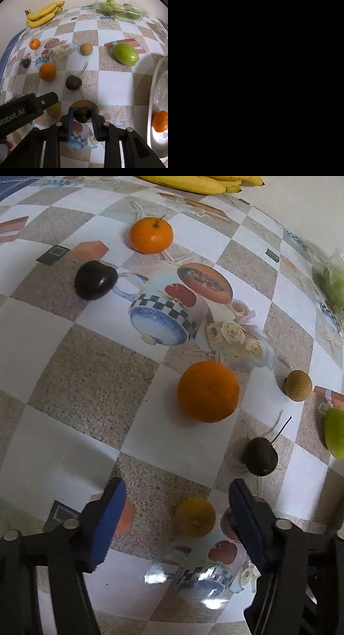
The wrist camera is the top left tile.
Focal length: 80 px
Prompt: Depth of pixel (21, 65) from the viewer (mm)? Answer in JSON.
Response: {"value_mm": 208}

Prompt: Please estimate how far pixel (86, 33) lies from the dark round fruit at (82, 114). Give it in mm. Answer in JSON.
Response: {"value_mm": 189}

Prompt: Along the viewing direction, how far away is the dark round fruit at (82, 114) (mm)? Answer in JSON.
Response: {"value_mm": 109}

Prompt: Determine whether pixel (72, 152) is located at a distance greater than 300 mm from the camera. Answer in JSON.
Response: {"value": false}

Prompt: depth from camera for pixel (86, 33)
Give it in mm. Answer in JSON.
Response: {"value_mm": 178}

